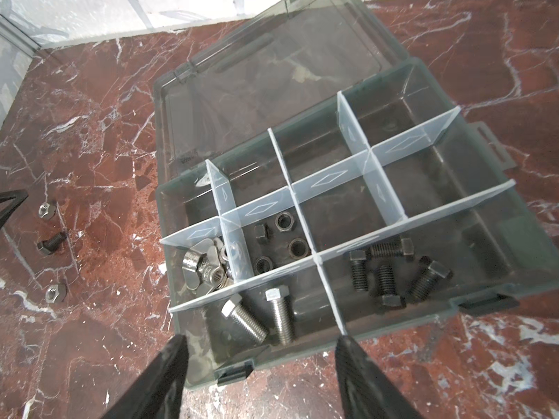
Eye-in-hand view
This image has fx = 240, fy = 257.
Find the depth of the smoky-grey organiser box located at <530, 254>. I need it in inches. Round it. 8
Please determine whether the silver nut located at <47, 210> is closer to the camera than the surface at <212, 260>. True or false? false
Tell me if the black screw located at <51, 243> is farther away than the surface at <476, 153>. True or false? true
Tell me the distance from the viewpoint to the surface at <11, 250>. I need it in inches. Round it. 15
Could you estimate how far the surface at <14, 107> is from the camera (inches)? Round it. 19
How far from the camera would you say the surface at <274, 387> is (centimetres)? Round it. 23
